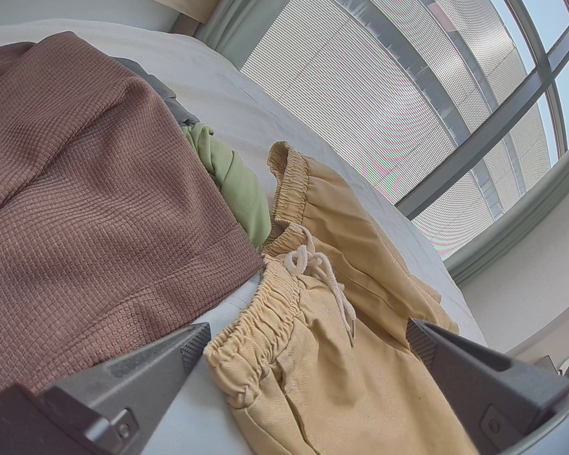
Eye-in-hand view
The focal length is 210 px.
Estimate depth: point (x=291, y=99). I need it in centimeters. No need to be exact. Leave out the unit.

98

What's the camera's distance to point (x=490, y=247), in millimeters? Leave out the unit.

1321

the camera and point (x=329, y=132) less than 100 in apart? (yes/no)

Yes.

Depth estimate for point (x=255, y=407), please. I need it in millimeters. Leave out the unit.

74

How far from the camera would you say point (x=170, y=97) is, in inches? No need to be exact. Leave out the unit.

6

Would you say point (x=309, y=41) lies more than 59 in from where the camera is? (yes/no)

No.

